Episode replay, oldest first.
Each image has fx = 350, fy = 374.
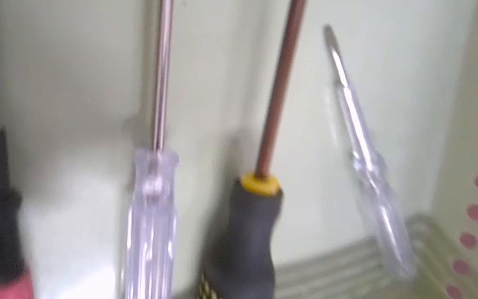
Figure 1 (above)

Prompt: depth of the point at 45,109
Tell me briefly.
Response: Close to 10.1 centimeters.

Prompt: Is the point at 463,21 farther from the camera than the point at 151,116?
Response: Yep.

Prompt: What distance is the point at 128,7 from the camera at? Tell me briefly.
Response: Roughly 10.6 centimeters from the viewpoint.

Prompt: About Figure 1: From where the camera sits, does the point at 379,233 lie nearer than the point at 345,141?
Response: Nope.

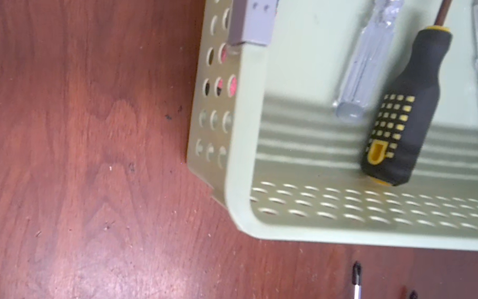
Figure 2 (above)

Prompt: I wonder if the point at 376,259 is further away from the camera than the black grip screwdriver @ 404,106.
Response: Yep.

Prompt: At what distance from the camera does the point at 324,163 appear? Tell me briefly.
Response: Looks like 25.4 centimeters.

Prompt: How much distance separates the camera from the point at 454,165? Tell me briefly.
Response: I'd say 30.6 centimeters.

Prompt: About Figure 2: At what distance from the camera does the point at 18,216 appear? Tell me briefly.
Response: Looks like 16.9 centimeters.

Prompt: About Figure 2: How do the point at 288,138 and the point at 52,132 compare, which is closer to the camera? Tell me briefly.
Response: Pretty sure it's the point at 52,132.

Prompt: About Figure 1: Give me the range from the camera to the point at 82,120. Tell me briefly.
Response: The depth is 10.9 centimeters.

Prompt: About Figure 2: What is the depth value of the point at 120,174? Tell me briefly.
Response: 19.2 centimeters.

